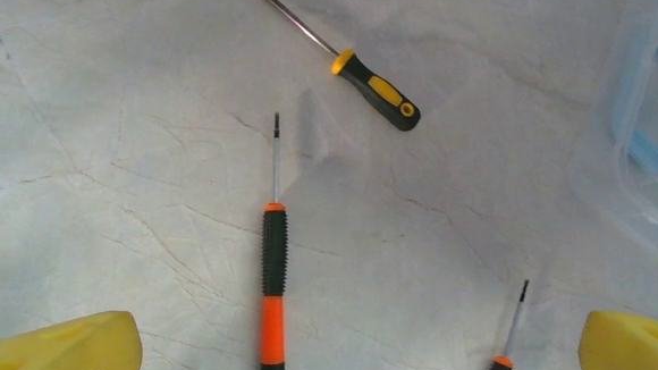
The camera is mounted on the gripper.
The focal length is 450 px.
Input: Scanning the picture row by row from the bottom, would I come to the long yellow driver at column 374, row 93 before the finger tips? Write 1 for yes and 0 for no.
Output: 0.
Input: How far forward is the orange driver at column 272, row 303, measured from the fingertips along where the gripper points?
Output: The orange driver at column 272, row 303: 10.0 centimetres.
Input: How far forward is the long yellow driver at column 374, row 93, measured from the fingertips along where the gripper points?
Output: The long yellow driver at column 374, row 93: 18.4 centimetres.
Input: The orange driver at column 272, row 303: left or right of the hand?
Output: Confirmed: left.
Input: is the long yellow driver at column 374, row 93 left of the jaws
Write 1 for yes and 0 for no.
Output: 0
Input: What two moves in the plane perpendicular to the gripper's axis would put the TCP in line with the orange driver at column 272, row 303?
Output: Move 4.2 centimetres left and 8.4 centimetres down.
